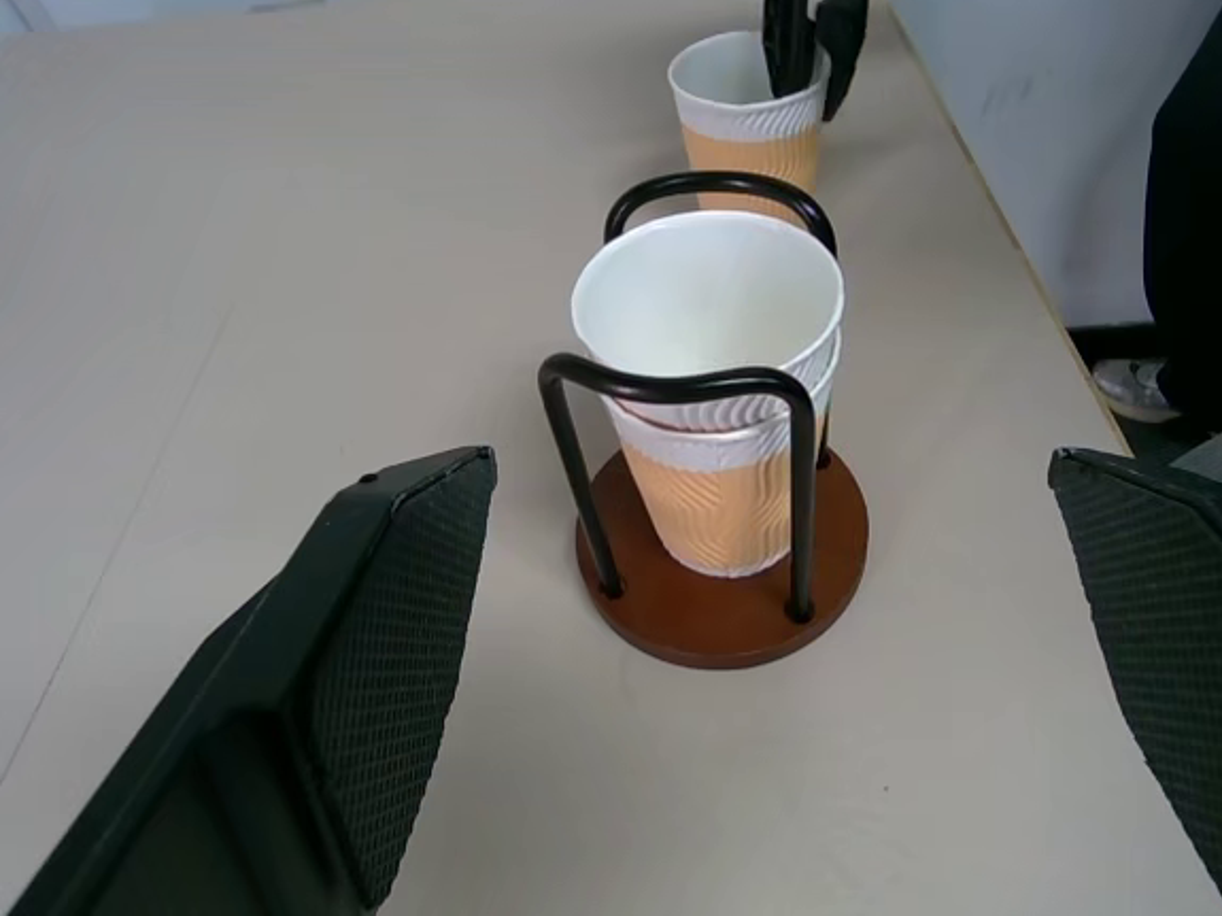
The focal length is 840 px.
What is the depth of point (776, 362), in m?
0.246
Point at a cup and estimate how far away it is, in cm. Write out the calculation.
Position in the image: (738, 128)
Opposite edges: (677, 100), (821, 117)
Apparent size = sqrt((821 - 677)^2 + (117 - 100)^2) = 145 px
True size: about 6.8 cm
Distance from the camera = focal length * true size / apparent size = 840 * 6.8 / 145 = 39.4 cm
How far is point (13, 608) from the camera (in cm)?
31.0
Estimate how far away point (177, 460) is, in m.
0.349
